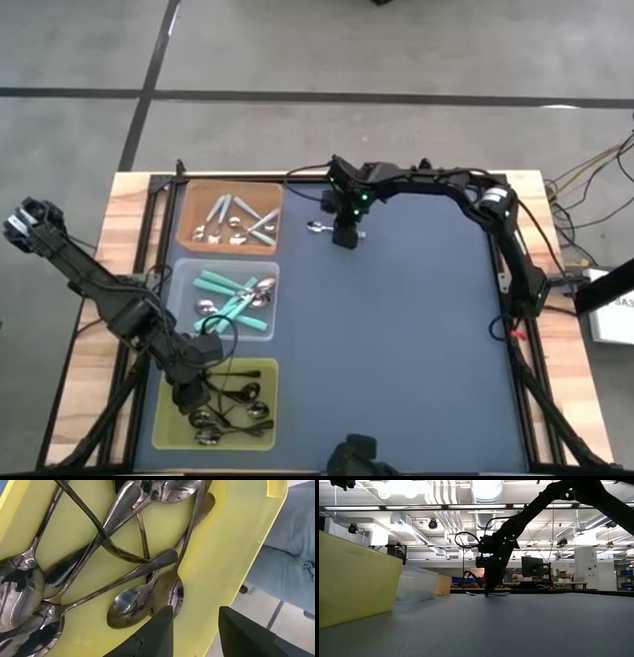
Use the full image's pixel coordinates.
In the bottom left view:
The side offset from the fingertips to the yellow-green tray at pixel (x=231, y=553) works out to 4.7 centimetres right.
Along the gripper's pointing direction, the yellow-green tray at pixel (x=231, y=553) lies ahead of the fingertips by 13.7 centimetres.
